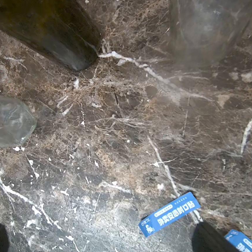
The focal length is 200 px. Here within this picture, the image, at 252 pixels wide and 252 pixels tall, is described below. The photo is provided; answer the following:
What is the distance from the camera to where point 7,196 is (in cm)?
31.5

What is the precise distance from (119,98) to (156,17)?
114 millimetres

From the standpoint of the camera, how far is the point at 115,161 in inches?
10.93

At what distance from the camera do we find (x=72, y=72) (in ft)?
0.975

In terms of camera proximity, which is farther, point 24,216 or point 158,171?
point 24,216

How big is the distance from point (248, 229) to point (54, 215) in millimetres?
253

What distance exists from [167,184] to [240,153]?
0.292ft

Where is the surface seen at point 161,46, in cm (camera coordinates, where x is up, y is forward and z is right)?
(10.0, 27.1, 4.5)

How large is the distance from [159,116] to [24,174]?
9.16 inches

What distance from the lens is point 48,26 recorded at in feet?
0.593

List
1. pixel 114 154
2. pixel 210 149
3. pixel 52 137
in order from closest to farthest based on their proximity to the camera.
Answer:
pixel 210 149 → pixel 114 154 → pixel 52 137

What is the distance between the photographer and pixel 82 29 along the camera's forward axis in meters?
0.226

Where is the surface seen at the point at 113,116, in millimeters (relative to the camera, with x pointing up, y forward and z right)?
(12, 281, -19)

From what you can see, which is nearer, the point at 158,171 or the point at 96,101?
the point at 158,171

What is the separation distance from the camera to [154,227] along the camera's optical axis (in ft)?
0.865

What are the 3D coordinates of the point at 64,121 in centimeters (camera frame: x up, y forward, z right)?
(0.8, 29.7, -9.8)

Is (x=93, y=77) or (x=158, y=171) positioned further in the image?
(x=93, y=77)

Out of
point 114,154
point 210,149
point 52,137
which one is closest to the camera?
point 210,149

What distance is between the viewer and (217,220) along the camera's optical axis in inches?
9.83

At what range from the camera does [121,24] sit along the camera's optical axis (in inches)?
11.15

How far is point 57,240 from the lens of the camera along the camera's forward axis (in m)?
0.292

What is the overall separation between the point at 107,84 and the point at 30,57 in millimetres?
149

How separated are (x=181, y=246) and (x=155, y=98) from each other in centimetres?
17.5
